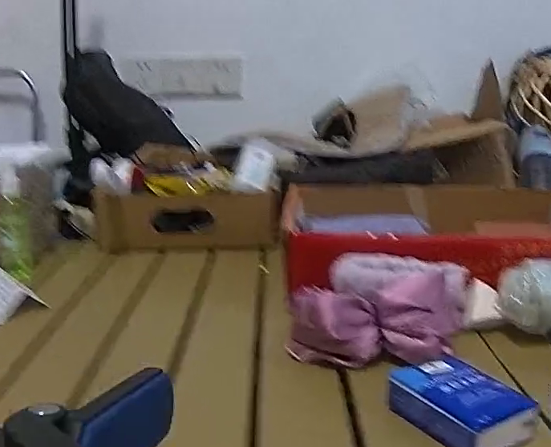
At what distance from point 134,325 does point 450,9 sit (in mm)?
1027

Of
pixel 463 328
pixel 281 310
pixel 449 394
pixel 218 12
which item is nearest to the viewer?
pixel 449 394

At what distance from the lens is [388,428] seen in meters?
0.327

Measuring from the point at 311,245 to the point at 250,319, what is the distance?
3.18 inches

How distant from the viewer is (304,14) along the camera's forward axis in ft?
3.986

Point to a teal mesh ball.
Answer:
[537,293]

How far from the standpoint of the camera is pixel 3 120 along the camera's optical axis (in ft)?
4.139

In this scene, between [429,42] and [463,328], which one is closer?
[463,328]

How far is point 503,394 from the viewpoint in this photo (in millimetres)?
307

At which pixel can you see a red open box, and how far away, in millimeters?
[448,243], 474 millimeters

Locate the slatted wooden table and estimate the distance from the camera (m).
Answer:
[207,324], 0.490 m

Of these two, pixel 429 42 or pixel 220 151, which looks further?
pixel 429 42

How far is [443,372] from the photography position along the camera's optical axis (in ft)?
1.099

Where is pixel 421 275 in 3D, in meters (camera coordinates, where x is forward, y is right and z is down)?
(0.415, 0.103, 0.037)

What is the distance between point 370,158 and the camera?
80.5 centimetres

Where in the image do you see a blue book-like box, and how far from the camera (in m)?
(461, 408), 0.296 m

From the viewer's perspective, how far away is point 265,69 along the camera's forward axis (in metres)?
1.243

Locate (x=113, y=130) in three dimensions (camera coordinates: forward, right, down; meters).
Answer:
(1.030, -0.290, -0.163)

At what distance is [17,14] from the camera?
1.211 m

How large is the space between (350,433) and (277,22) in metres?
1.045

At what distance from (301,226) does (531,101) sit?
0.711 metres
